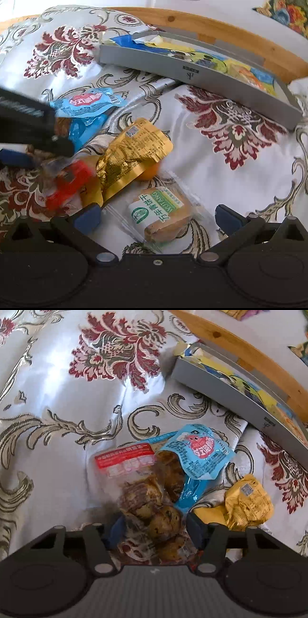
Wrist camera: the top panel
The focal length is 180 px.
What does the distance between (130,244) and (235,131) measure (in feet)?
0.549

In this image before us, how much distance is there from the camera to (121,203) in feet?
0.497

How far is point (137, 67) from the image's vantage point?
26.2 centimetres

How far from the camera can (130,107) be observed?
21.2 cm

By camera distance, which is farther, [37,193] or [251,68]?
[251,68]

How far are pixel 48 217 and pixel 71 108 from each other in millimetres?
117

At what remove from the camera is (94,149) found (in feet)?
0.602

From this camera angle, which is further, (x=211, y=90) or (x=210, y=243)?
(x=211, y=90)

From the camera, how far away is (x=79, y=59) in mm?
272

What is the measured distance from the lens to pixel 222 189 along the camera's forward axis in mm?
169

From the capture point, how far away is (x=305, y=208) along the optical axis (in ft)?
0.452

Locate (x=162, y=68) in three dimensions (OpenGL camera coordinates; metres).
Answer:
(0.012, 0.130, -0.245)

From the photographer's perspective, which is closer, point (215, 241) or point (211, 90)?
point (215, 241)

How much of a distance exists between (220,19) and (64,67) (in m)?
0.440

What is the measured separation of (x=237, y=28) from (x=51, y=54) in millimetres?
435

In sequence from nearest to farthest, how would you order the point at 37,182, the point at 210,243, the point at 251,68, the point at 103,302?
1. the point at 103,302
2. the point at 210,243
3. the point at 37,182
4. the point at 251,68

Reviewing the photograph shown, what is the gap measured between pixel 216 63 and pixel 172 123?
266 mm

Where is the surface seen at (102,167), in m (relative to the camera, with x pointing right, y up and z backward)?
(-0.048, -0.012, -0.161)

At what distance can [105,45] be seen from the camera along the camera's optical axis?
25.1cm

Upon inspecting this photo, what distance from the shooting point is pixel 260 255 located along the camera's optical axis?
0.048 metres

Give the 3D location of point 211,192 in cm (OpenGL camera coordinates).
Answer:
(5.7, -3.8, -16.8)

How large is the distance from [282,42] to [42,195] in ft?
2.071

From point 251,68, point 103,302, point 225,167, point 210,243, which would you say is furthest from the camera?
point 251,68
